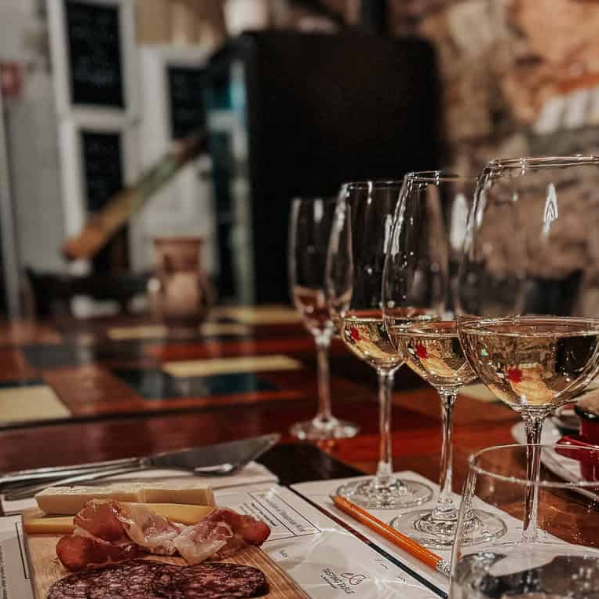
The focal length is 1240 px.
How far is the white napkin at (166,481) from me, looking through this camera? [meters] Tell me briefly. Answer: From where the picture was taken, the white napkin at (166,481) is about 0.808 m away.
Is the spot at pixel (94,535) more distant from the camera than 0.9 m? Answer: No
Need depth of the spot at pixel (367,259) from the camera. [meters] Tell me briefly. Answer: Seen from the camera, the spot at pixel (367,259) lies at a depth of 0.811 m.
